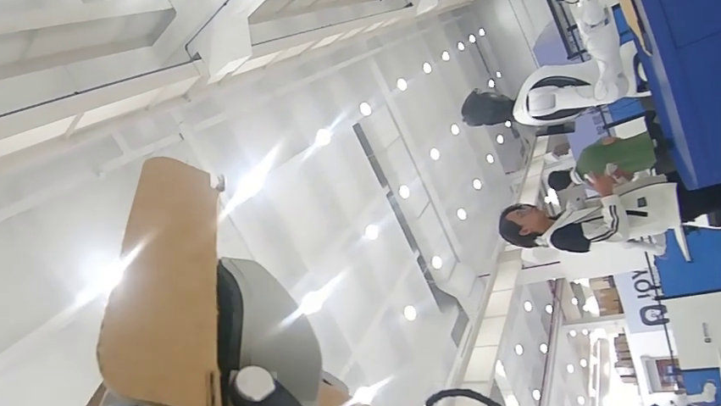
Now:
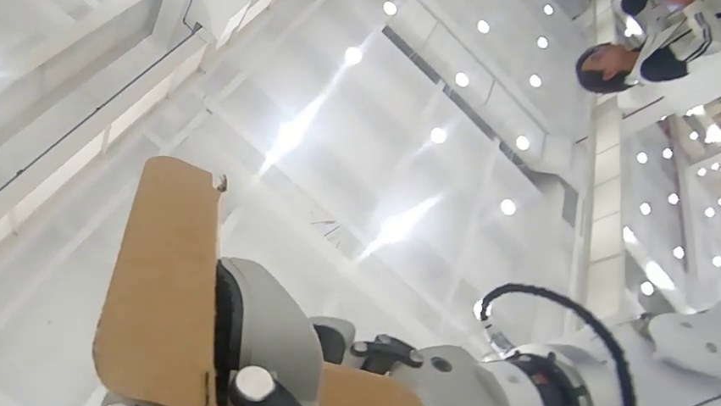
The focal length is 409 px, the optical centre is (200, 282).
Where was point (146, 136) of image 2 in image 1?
[113, 136]
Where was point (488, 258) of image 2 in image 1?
[381, 352]
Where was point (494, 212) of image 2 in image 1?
[398, 313]
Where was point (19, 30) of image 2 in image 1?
out of view
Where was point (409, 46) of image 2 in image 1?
[371, 147]
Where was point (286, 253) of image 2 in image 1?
hidden
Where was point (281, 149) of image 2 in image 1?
[236, 197]
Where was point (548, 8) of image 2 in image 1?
[490, 158]
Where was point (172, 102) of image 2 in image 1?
[151, 116]
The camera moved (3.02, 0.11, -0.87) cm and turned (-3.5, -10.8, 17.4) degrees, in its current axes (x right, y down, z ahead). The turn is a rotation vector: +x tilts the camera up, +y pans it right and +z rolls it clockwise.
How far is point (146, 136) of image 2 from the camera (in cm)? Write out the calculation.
Same point in image 1: (113, 136)
Lens distortion: small
With the camera's turn undone = (113, 136) rotated by (3.5, 10.8, -17.4) degrees = (147, 134)
Shift in y = 134 - 136 = -2 px, too small to triangulate
Estimated depth ~ 459.0 cm
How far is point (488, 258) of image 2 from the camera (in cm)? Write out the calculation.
Same point in image 1: (381, 352)
Lens distortion: small
With the camera's turn undone = (381, 352) rotated by (3.5, 10.8, -17.4) degrees = (491, 257)
Shift in x = 491 - 488 = 3 px, too small to triangulate
Estimated depth ~ 467.8 cm
